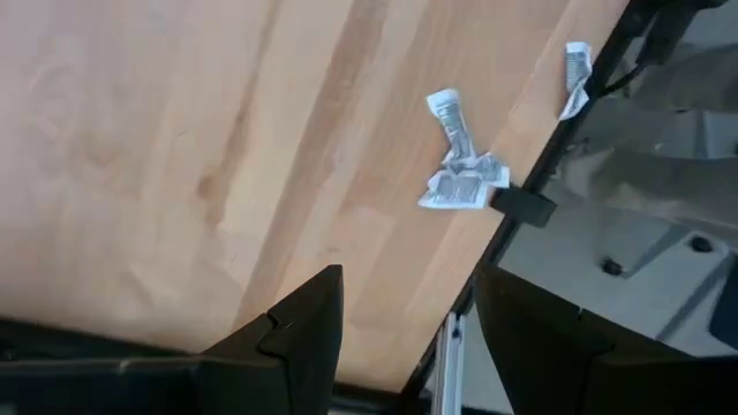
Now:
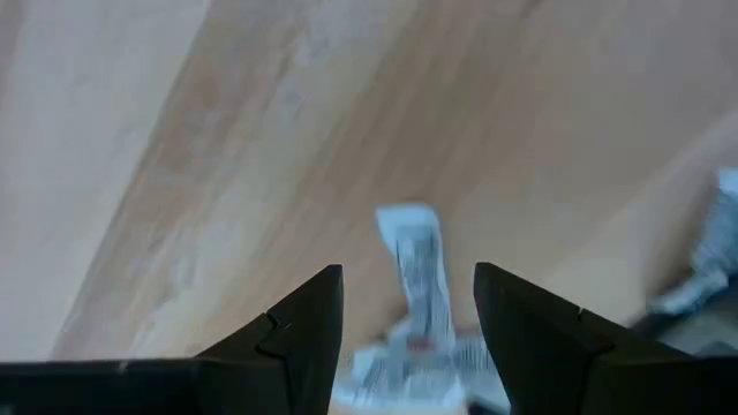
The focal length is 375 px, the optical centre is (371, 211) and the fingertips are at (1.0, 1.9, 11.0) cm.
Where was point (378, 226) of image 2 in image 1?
[428, 105]
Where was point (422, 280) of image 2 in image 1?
[454, 126]
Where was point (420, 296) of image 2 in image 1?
[454, 135]
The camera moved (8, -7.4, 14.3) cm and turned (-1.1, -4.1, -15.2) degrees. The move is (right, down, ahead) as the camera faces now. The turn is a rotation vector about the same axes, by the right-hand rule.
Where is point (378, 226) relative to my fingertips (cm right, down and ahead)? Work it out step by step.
Match in image 1: (428, 105)
Lens distortion: small
Without the rotation = (428, 105) rotated by (1.1, 4.1, 15.2) degrees = (483, 118)
Disparity in y = 118 - 226 = -108 px
Pixels from centre = 118 - 211 = -93 px
Depth = (focal length * move down - pixels from centre * move ahead) / disparity = (375 * (-7.4) - (-93) * 14.3) / (-108) = (-2775 - (-1329.9)) / (-108) = -1445.1 / (-108) = 13.4 cm
Right of the camera = (x - centre x) * depth / focal length = (378 - 371) * 13.4 / 375 = 0.3 cm
Down from the camera = (y - centre y) * depth / focal length = (226 - 211) * 13.4 / 375 = 0.5 cm
From the fingertips = (right, down, depth) - fingertips = (0.3, 0.5, 13.4) - (1.0, 1.9, 11.0) = (-0.7, -1.4, 2.4) cm
Would closing now pinch that exact spot? no
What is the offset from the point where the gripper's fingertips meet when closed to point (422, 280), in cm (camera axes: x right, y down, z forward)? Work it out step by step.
Match in image 1: (454, 126)
Lens distortion: small
Without the rotation = (454, 126) rotated by (1.1, 4.1, 15.2) degrees = (504, 146)
Disparity in y = 146 - 280 = -134 px
Pixels from centre = 146 - 211 = -65 px
Depth = (focal length * move down - pixels from centre * move ahead) / disparity = (375 * (-7.4) - (-65) * 14.3) / (-134) = (-2775 - (-929.5)) / (-134) = -1845.5 / (-134) = 13.8 cm
Right of the camera = (x - centre x) * depth / focal length = (422 - 371) * 13.8 / 375 = 1.9 cm
Down from the camera = (y - centre y) * depth / focal length = (280 - 211) * 13.8 / 375 = 2.5 cm
From the fingertips = (right, down, depth) - fingertips = (1.9, 2.5, 13.8) - (1.0, 1.9, 11.0) = (0.9, 0.6, 2.8) cm
Would closing now pinch that exact spot? no
